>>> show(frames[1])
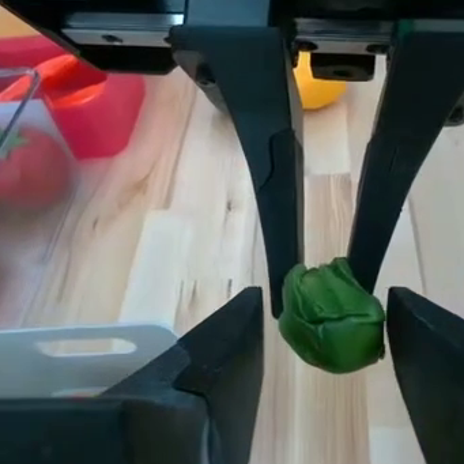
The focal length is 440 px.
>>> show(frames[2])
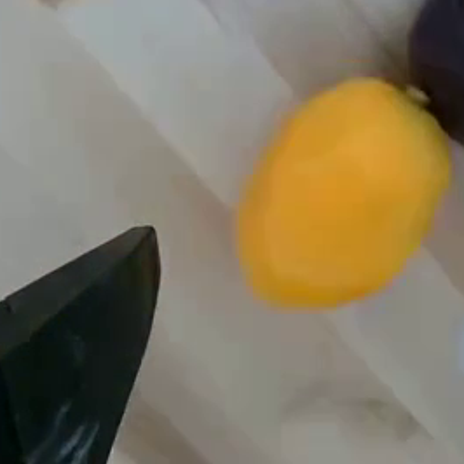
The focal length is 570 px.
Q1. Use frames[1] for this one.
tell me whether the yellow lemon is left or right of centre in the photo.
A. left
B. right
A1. B

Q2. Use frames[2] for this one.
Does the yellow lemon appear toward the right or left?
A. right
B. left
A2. A

